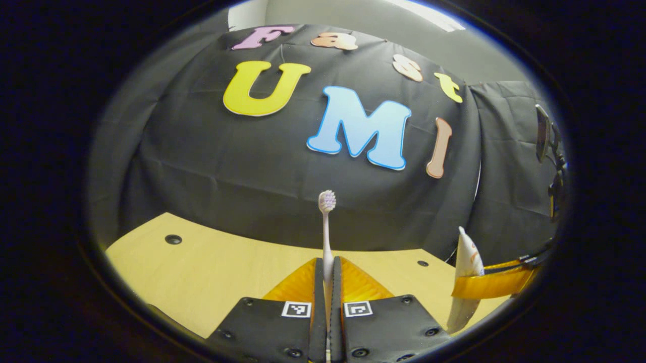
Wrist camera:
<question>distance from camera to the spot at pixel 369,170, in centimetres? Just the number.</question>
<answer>56.5</answer>
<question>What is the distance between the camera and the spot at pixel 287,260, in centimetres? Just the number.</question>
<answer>40.3</answer>
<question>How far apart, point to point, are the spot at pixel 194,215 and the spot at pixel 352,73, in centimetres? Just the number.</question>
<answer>90.1</answer>
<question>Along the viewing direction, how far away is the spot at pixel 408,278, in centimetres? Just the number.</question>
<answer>36.4</answer>
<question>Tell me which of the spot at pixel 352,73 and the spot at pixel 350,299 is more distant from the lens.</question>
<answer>spot at pixel 352,73</answer>
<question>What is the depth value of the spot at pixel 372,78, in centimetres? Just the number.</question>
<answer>52.5</answer>
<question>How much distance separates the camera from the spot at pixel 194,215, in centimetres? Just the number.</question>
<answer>45.9</answer>
